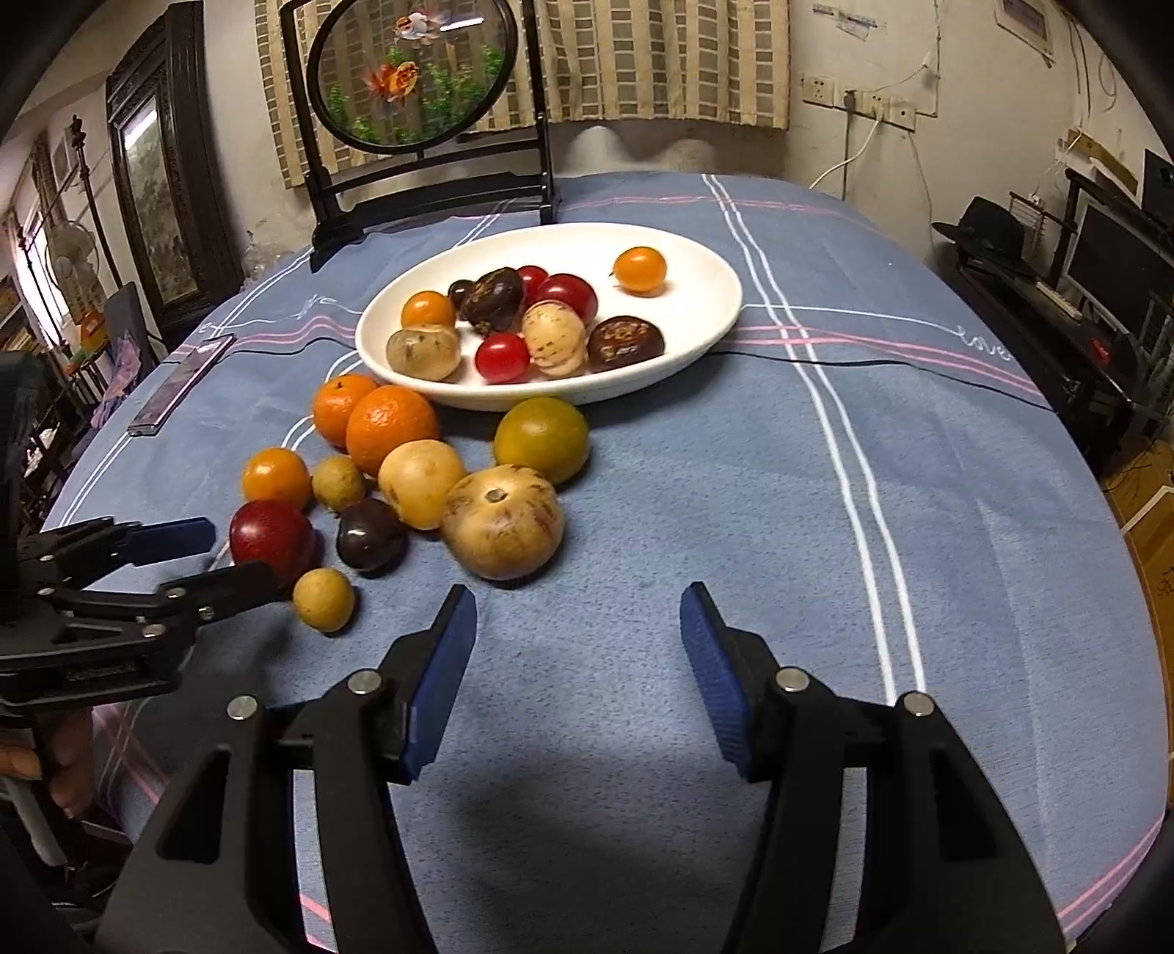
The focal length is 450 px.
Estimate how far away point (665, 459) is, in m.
0.200
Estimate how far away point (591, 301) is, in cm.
25.7
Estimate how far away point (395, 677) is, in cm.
7.8
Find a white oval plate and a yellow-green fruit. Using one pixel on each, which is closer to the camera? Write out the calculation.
White oval plate: pixel (698, 306), depth ≈ 27.5 cm
Yellow-green fruit: pixel (544, 435), depth ≈ 18.0 cm
Comparison: 18.0 < 27.5
Closer to the camera: yellow-green fruit
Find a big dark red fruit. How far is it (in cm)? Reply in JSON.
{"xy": [266, 531], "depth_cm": 15.2}
